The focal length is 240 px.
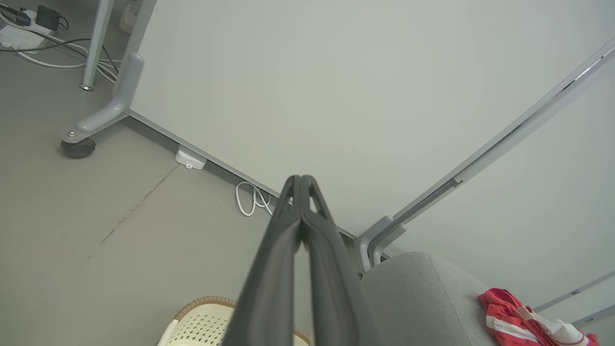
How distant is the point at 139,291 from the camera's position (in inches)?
18.05

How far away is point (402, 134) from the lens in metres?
0.716

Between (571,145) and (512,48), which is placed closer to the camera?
(512,48)

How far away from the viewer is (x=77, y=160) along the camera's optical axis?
1.834 feet

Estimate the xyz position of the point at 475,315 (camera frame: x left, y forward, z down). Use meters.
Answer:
(-0.360, 0.491, 0.321)

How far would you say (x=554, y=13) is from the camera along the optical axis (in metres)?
0.532

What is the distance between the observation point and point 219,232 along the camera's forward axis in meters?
0.672

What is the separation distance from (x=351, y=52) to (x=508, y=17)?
385mm

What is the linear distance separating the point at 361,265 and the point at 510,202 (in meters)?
0.595

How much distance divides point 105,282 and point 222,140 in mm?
447

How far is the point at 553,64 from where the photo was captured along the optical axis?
23.45 inches

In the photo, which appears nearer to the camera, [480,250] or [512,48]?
[512,48]

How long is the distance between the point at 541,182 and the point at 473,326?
2.088 feet

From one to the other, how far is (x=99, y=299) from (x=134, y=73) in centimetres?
54.8

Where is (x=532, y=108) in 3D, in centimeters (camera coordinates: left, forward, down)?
(-65.7, 66.4, -17.2)

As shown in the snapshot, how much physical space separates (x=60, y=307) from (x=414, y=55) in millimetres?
901

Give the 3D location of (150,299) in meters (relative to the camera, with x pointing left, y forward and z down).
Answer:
(0.319, 0.462, 0.268)

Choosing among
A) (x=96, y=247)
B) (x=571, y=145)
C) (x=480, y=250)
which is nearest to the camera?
(x=96, y=247)

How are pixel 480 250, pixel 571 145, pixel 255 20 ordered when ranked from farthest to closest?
1. pixel 480 250
2. pixel 571 145
3. pixel 255 20

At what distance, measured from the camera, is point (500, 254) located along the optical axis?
99.3cm

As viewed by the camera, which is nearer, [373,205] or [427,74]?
[427,74]

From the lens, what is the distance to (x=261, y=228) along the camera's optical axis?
2.572 ft

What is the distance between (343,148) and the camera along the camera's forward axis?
0.744m
